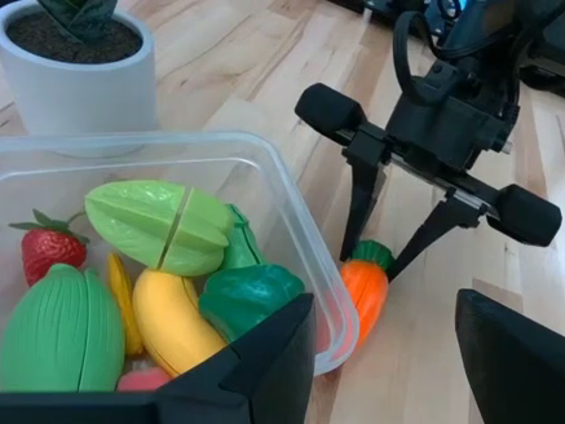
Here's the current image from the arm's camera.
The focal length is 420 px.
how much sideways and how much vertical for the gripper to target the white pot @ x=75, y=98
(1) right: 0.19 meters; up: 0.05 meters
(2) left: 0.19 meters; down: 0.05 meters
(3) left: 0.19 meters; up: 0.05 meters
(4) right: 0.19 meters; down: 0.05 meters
(3) left: 0.19 meters; up: 0.05 meters

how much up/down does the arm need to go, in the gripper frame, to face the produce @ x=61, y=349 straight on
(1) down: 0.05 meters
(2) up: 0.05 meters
(1) down: 0.05 meters

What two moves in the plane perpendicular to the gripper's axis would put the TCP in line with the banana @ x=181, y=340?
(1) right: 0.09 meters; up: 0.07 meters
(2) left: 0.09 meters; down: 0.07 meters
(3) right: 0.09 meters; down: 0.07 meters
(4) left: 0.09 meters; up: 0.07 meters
(2) left: 0.09 meters; down: 0.07 meters

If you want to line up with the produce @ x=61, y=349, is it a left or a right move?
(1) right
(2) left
(2) left

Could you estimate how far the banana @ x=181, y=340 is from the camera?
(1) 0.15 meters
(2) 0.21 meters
(2) 0.21 meters

